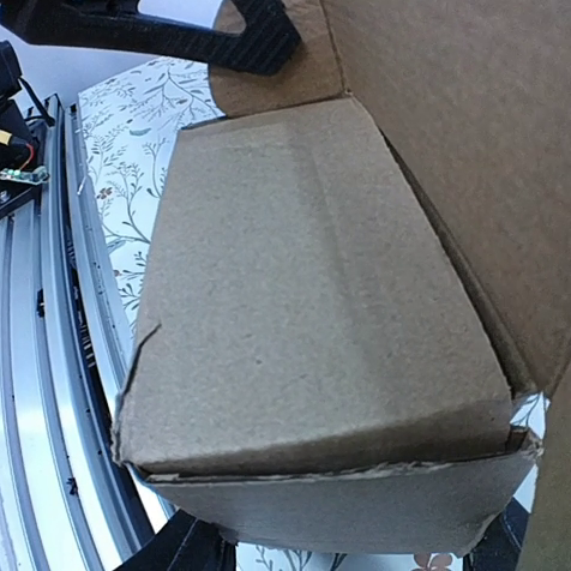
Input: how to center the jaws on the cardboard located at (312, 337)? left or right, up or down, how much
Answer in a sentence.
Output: 0.6 cm left and 5.3 cm up should do it.
